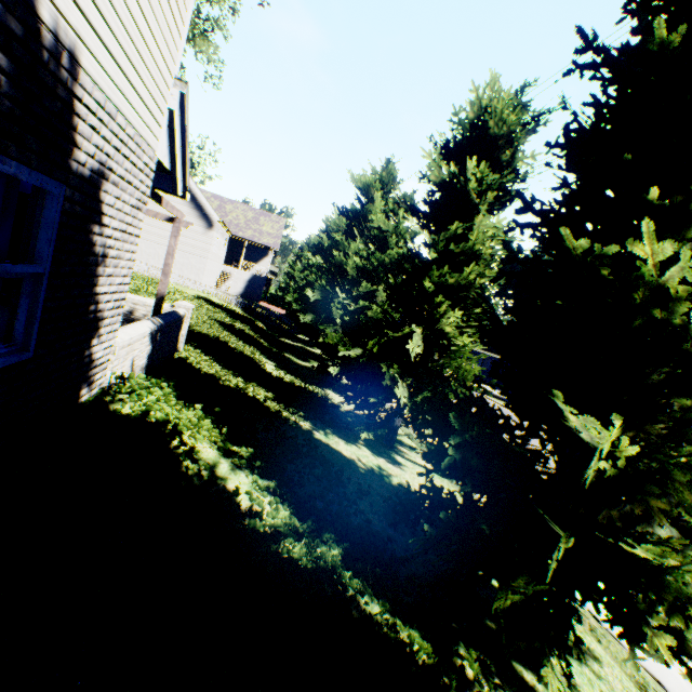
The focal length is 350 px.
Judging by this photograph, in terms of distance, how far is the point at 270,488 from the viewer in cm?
497

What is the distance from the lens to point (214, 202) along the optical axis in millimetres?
40375

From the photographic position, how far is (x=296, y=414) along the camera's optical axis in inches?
376

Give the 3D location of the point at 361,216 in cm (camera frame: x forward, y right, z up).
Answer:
(1917, 87, 716)

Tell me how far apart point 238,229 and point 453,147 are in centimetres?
3412

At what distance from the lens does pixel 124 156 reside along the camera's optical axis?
397 cm

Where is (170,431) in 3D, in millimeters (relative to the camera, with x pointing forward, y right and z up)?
(4371, -2220, -1086)

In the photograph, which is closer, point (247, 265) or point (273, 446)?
point (273, 446)

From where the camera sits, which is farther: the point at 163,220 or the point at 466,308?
the point at 466,308

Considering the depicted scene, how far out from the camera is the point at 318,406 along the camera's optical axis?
11.7m

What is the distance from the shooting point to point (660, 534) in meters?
3.47

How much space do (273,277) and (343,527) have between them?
186 feet

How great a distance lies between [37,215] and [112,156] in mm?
1148

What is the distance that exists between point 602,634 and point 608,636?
0.25 ft

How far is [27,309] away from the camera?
3064 millimetres

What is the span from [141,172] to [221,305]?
22.3 m

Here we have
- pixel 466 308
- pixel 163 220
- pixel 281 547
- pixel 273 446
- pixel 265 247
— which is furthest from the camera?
pixel 265 247

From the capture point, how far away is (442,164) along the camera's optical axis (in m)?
9.04

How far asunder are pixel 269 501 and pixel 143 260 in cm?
2929

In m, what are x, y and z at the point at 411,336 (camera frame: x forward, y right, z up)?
(9.74, 1.84, 0.26)

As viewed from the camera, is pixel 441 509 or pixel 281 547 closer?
pixel 281 547

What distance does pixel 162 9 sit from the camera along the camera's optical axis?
3.93 meters

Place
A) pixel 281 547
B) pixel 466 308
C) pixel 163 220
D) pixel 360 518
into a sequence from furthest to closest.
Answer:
1. pixel 466 308
2. pixel 163 220
3. pixel 360 518
4. pixel 281 547
